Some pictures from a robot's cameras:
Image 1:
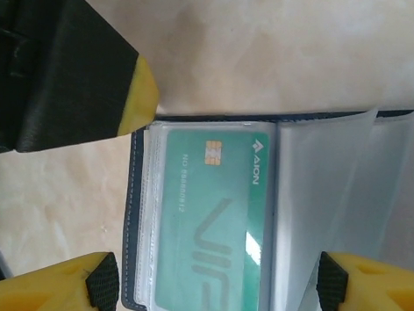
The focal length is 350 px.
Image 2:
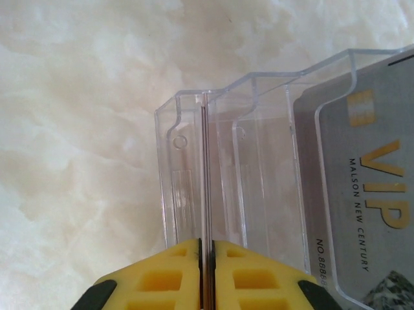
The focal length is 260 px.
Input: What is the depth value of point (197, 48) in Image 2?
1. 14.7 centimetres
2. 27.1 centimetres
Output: 1. 14.7 centimetres
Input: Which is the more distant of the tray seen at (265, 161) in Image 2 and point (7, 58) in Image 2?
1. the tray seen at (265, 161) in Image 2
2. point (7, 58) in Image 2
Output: 1. the tray seen at (265, 161) in Image 2
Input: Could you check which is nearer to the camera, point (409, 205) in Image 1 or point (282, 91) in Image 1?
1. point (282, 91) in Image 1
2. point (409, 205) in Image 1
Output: 2. point (409, 205) in Image 1
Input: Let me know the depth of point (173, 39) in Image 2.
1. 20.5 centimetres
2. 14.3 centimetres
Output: 2. 14.3 centimetres
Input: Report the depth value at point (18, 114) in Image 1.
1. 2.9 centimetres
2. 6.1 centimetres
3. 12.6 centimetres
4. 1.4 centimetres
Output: 3. 12.6 centimetres
